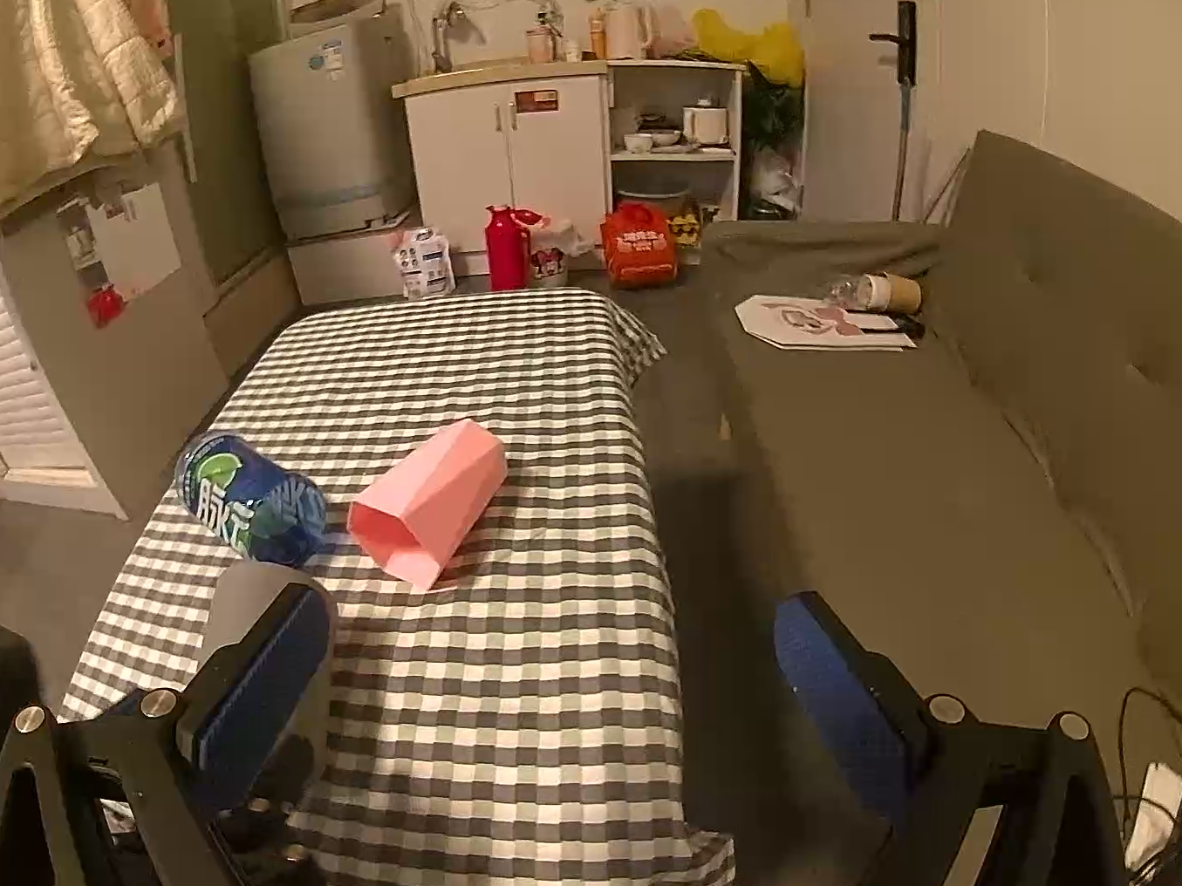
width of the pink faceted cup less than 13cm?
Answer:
yes
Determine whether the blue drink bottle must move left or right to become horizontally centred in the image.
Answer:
right
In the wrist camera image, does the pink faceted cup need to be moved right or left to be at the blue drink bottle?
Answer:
left
